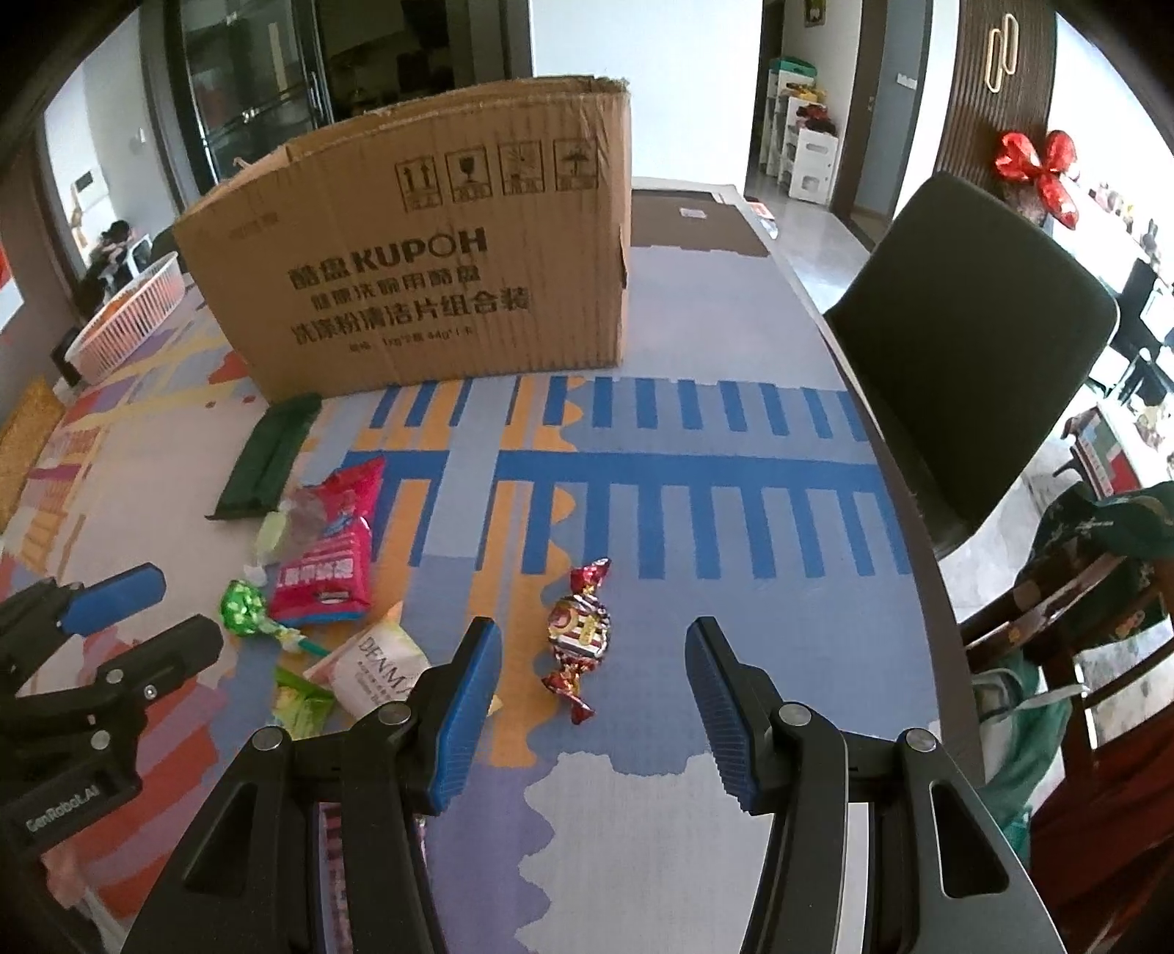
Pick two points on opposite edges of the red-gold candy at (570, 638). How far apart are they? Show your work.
Physical span ≈ 2.0 cm
Edges: (548, 636), (608, 642)
Span in pixels = √((608 - 548)² + (642 - 636)²) = 60 px
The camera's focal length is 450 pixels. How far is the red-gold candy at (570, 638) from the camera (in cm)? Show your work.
Distance = focal length × physical span / span in pixels = 450 × 2.0 / 60 = 15.0 cm
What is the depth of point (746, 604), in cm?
16.7
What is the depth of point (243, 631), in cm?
14.5
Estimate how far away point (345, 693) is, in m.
0.125
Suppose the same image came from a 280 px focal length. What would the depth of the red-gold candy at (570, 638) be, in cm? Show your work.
Distance = focal length × physical span / span in pixels = 280 × 2.0 / 60 = 9.3 cm
